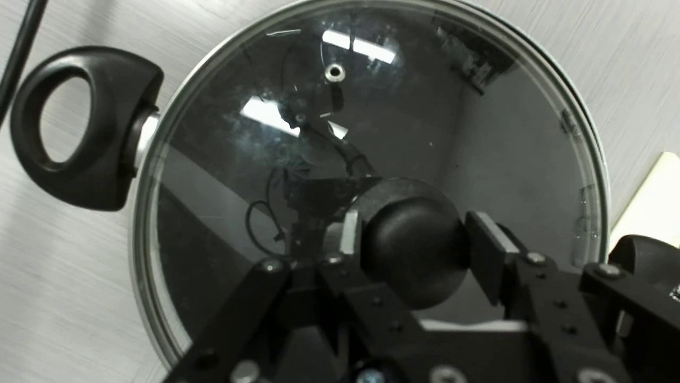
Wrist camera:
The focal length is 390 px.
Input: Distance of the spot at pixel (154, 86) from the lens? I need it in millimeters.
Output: About 206 mm.
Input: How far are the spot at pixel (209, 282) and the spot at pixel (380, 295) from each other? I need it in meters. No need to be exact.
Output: About 0.14 m.
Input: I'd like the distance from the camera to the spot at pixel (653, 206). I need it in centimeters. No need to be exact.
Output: About 32 cm.
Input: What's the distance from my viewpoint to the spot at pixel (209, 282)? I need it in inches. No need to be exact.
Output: About 8 in.
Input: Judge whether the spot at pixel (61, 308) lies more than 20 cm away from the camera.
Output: Yes.
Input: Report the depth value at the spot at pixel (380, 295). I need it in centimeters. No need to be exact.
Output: About 10 cm.
